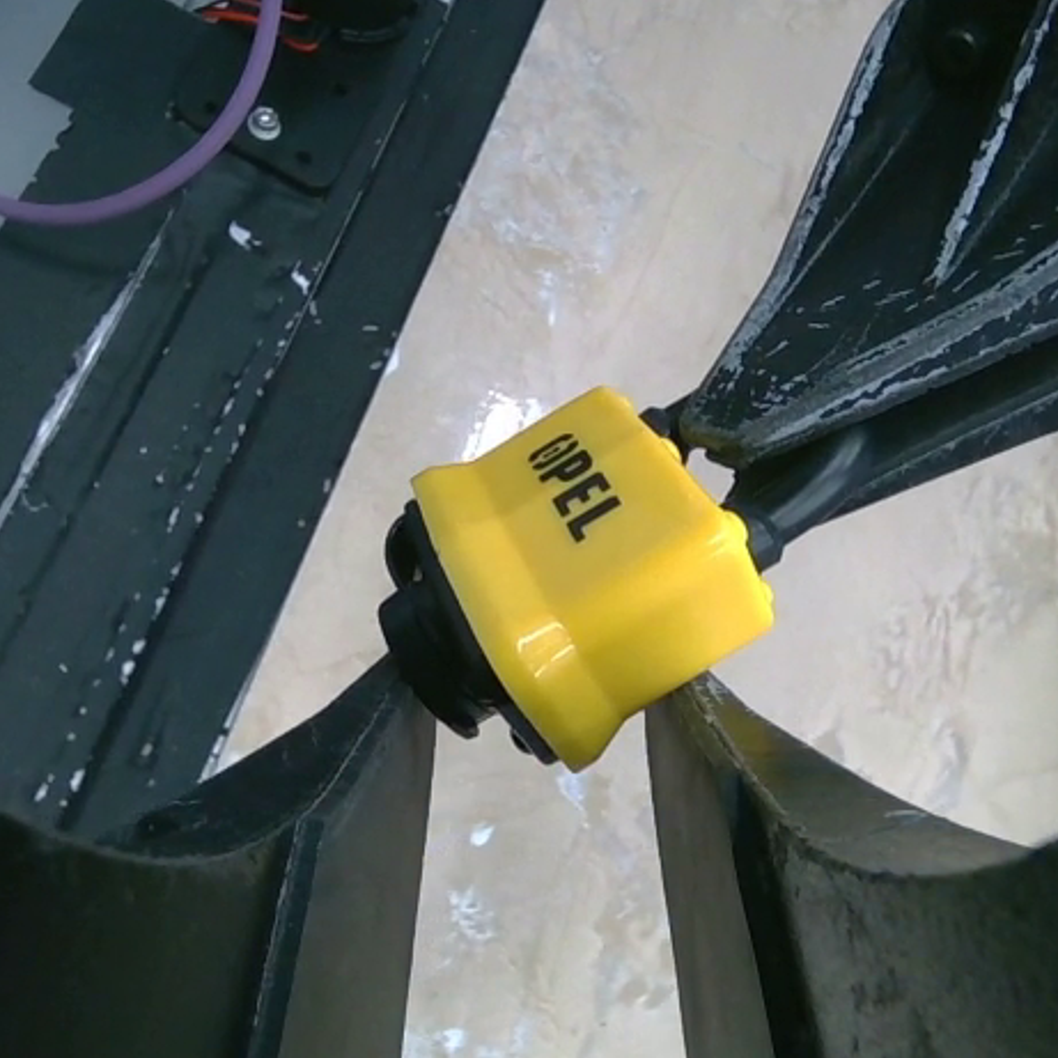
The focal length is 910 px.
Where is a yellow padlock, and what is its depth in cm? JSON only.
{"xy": [579, 558], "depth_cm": 11.1}
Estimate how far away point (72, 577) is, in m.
0.32
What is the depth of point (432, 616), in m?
0.12
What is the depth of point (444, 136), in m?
0.42
